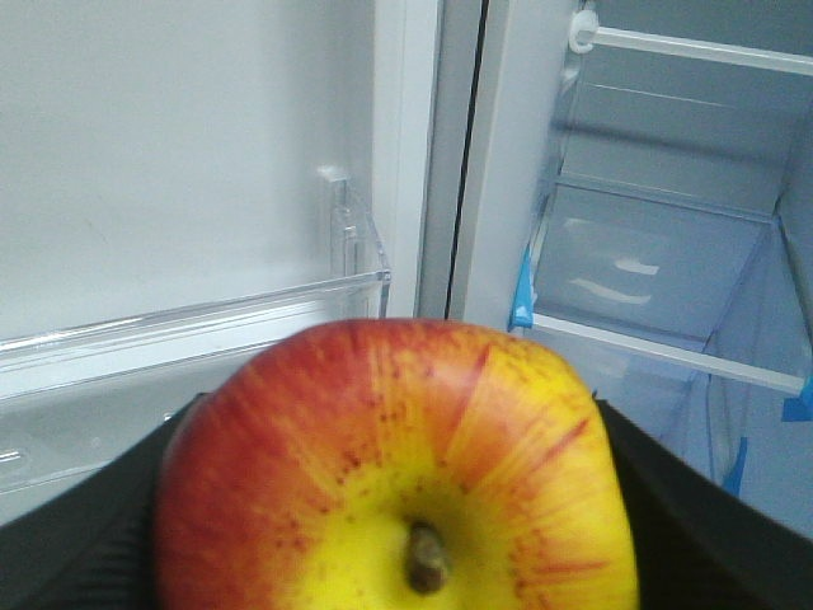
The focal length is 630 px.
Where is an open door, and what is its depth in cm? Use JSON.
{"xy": [192, 167], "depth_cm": 31.2}
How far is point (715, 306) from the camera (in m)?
1.00
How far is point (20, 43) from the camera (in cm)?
25.4
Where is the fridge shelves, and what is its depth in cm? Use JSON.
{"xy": [658, 348], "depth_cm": 64.4}
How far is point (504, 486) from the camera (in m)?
0.08
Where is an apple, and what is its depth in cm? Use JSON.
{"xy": [395, 472], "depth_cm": 8.2}
